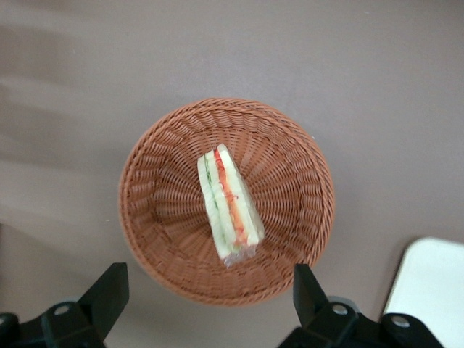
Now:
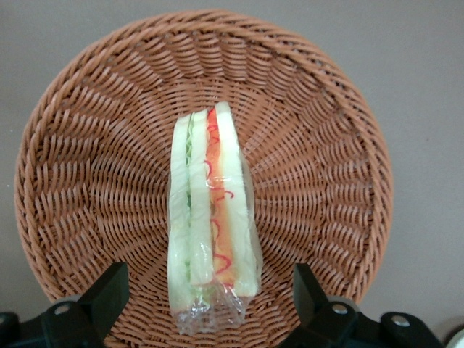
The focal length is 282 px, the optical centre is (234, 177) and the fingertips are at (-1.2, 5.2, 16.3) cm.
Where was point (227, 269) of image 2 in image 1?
[242, 233]
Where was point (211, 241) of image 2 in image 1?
[231, 223]
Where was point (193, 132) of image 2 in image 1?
[208, 166]
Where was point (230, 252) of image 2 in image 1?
[242, 225]
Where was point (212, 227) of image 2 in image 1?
[230, 216]
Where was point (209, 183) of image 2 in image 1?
[224, 193]
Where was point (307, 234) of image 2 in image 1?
[292, 207]
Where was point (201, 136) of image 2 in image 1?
[213, 167]
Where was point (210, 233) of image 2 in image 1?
[230, 219]
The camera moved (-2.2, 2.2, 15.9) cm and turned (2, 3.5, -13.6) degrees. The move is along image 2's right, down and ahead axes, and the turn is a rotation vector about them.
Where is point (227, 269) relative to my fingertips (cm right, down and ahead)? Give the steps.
Same point in image 1: (242, 233)
Lens distortion: small, but the point shifts too little to triangulate reliably
Depth: about 15.3 cm
Right of the camera = (x - centre x) * depth / focal length = (227 - 234) * 15.3 / 282 = -0.4 cm
Down from the camera = (y - centre y) * depth / focal length = (269 - 177) * 15.3 / 282 = 5.0 cm
From the fingertips = (right, down, depth) - fingertips = (-0.4, 5.0, 15.3) - (-1.2, 5.2, 16.3) = (0.8, -0.2, -1.0) cm
Between the fingers? yes
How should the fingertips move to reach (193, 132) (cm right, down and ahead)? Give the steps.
Same point in image 1: (208, 166)
Lens distortion: small
Without the rotation = (208, 166) rotated by (-2, -3.5, 13.6) degrees = (193, 168)
Disparity in y = 168 - 132 = 36 px
Pixels from centre = 168 - 177 = -9 px
Depth = (focal length * move down - pixels from centre * move ahead) / disparity = (282 * 2.2 - (-9) * 15.9) / 36 = (620.4 - (-143.1)) / 36 = 763.5 / 36 = 21.2 cm
Right of the camera = (x - centre x) * depth / focal length = (193 - 234) * 21.2 / 282 = -3.1 cm
Down from the camera = (y - centre y) * depth / focal length = (132 - 177) * 21.2 / 282 = -3.4 cm
From the fingertips = (right, down, depth) - fingertips = (-3.1, -3.4, 21.2) - (-1.2, 5.2, 16.3) = (-1.9, -8.6, 4.9) cm
Between the fingers? no
